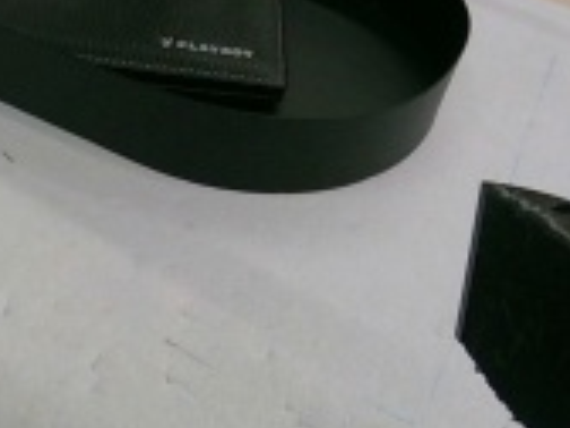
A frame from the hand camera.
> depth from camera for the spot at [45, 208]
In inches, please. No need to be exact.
Around 8 inches.
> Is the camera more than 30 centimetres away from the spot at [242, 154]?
No.
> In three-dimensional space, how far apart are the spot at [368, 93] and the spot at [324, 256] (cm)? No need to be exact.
Around 9 centimetres.
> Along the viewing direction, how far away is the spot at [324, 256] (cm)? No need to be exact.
Around 22 centimetres.
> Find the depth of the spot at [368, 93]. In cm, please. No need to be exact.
Around 29 centimetres.
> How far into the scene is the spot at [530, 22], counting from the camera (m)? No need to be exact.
Around 0.35 metres.
